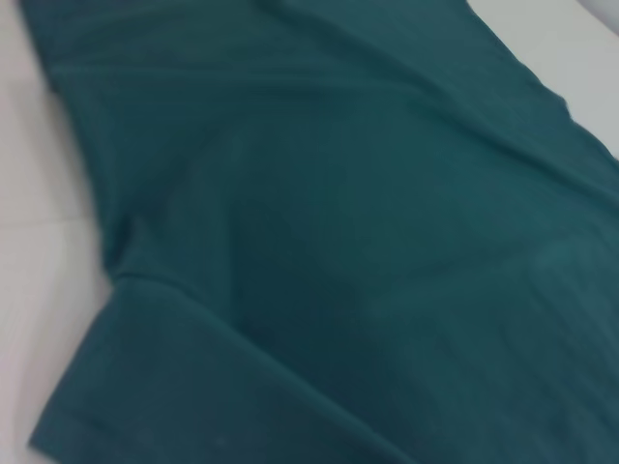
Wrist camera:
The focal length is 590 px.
depth of the surface at column 545, row 101: 60.6 cm
camera proximity the surface at column 335, row 426 vs the surface at column 268, row 121: the surface at column 335, row 426
direct distance the surface at column 61, row 14–the surface at column 268, row 121: 17.5 cm
the surface at column 584, row 303 z distance from camera: 41.8 cm
the surface at column 61, row 14/the surface at column 241, row 335 farther from lens: the surface at column 61, row 14
estimated 3D distance, the surface at column 241, row 335 to the surface at column 584, row 303: 25.5 cm
depth to the surface at column 153, row 128: 38.7 cm
